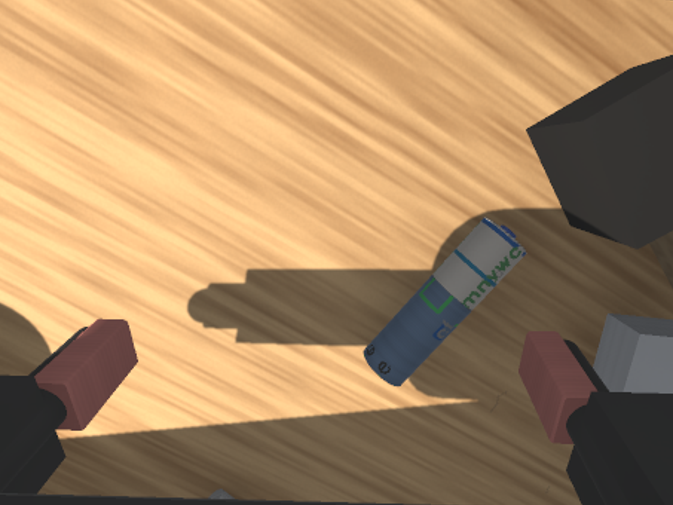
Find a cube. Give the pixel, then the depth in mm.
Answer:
[654,146], 80 mm

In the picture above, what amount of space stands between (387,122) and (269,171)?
0.03 metres

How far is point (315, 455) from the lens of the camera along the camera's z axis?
0.14 m

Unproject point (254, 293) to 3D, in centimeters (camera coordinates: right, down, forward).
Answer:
(-2.3, 1.2, 12.3)

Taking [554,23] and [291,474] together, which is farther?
[291,474]

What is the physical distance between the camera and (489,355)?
0.12m

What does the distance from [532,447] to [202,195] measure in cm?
12.6

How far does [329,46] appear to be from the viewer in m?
0.11

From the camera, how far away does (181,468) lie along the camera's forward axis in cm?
13.8

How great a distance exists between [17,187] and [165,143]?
0.04m

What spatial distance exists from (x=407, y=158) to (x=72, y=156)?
8.7cm

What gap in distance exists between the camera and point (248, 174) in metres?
0.12

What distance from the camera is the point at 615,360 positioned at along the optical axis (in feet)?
0.37

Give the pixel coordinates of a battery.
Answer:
[443,302]

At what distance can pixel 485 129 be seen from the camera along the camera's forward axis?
110 mm

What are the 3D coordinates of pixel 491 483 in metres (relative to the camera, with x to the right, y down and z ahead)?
(0.051, 0.076, 0.134)

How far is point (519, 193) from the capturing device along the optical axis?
0.11m
